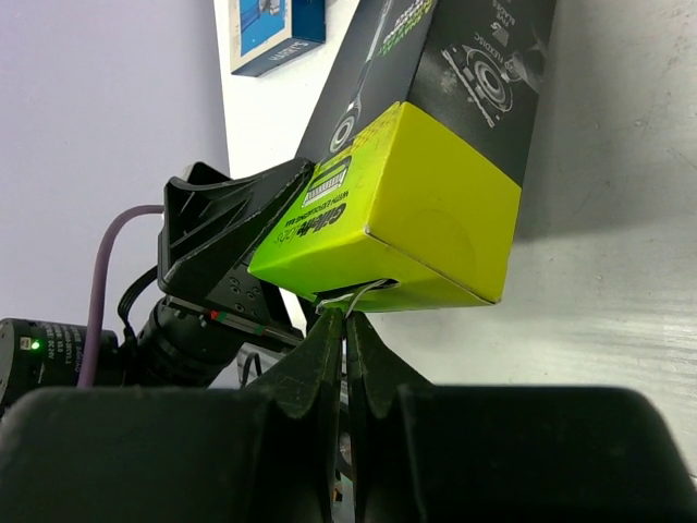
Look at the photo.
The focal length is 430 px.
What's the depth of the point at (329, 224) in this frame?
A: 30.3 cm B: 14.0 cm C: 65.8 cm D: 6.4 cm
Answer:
B
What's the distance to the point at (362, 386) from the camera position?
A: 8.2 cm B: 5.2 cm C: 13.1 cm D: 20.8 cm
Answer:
A
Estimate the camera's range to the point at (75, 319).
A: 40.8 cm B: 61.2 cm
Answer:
B
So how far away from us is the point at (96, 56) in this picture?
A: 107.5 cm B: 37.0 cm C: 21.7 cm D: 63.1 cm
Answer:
D
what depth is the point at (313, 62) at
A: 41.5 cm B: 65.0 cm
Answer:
A
